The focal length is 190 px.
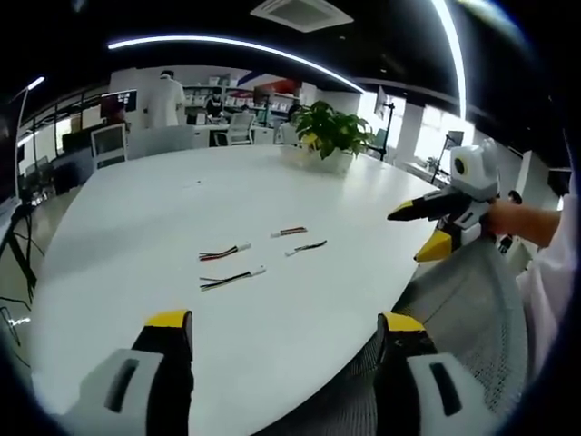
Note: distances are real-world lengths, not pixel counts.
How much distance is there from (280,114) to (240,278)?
6360 mm

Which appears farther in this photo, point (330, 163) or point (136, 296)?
point (330, 163)

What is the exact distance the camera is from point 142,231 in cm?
31.0

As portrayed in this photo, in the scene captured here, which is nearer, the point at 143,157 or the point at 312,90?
the point at 143,157

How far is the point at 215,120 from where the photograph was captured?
369.5 cm

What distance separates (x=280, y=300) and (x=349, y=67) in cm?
601.2

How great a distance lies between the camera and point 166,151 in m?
0.927

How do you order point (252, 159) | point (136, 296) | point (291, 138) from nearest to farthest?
point (136, 296), point (252, 159), point (291, 138)

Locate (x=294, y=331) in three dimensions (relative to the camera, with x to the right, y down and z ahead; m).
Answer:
(0.007, 0.128, 0.208)

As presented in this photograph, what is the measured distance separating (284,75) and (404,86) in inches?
153.49

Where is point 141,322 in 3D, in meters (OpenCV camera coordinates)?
(-0.188, 0.122, 0.165)

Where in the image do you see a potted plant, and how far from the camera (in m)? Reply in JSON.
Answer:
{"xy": [329, 132], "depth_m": 0.726}

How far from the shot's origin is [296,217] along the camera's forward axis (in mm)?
447

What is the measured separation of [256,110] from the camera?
5.021 m

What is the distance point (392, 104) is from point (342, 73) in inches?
164.56

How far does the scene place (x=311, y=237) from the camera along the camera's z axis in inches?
15.18

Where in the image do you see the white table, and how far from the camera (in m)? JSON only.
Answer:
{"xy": [136, 218], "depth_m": 0.342}

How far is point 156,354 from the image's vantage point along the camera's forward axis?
51mm

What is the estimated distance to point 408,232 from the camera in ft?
1.565
